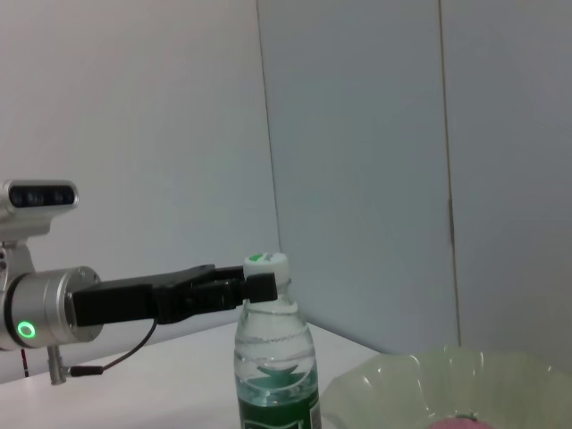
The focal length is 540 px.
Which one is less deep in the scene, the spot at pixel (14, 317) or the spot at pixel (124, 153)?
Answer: the spot at pixel (14, 317)
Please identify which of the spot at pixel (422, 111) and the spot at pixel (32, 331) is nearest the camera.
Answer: the spot at pixel (32, 331)
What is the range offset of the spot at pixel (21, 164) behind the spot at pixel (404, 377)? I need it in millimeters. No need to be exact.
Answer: 184 mm
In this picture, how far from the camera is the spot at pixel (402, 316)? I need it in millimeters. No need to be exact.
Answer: 655 mm
